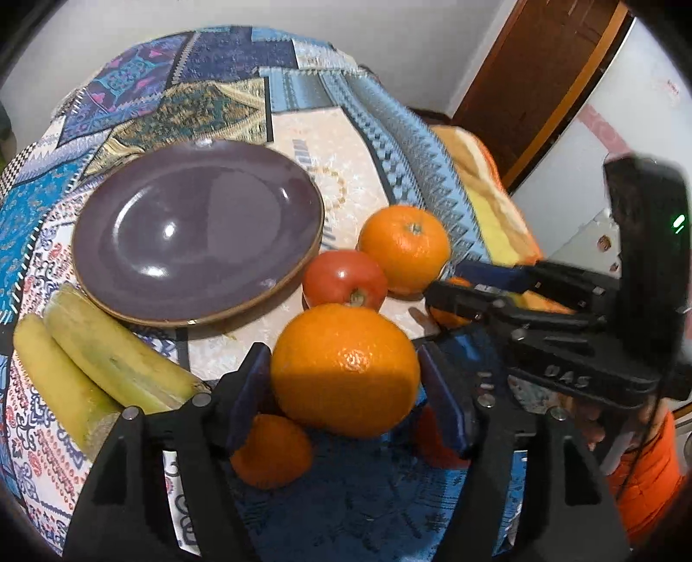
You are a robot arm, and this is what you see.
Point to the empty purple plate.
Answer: (199, 234)
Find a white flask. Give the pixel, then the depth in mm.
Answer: Can't see any white flask.
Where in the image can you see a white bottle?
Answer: No white bottle in this image.
